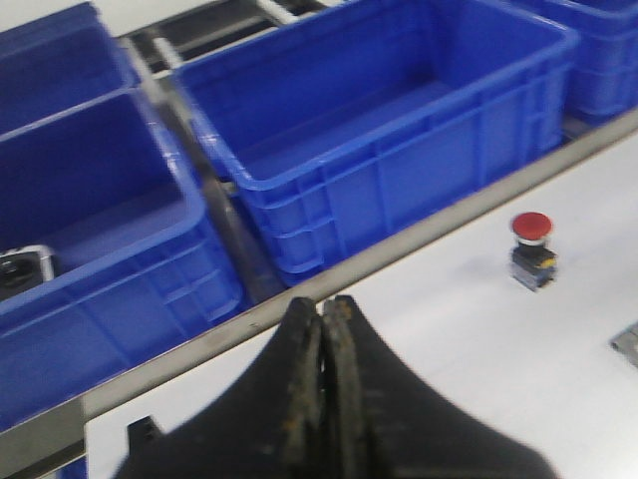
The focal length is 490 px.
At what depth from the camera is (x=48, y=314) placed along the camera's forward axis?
0.44 meters

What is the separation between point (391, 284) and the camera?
576 millimetres

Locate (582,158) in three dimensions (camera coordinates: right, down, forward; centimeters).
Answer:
(35.7, -8.0, 66.9)

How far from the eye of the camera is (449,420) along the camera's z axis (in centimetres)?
6.8

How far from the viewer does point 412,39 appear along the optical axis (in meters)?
0.82

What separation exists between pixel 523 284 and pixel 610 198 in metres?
0.18

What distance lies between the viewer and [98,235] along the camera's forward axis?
28.07 inches

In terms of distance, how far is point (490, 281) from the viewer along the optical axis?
54.2 centimetres

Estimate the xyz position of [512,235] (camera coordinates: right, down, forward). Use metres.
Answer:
(0.232, 0.021, 0.591)

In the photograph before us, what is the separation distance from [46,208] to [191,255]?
34.9 cm

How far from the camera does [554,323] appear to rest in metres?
0.48

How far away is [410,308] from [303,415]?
48.1 cm

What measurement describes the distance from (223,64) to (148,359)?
411mm

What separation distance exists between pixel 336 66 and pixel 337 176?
34.1 centimetres

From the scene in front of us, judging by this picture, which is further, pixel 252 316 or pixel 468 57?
pixel 468 57

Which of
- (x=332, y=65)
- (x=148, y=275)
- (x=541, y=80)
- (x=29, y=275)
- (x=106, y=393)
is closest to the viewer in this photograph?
(x=148, y=275)

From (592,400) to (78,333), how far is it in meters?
0.47

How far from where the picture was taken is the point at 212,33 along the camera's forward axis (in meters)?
1.29

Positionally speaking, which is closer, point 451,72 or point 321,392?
point 321,392

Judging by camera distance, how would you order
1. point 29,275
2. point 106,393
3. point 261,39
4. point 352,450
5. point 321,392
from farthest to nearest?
point 261,39, point 29,275, point 106,393, point 321,392, point 352,450

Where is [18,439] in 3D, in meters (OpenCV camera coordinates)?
(-0.309, 0.227, 0.503)

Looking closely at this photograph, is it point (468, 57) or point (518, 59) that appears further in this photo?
point (468, 57)

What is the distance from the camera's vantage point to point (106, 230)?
2.352ft
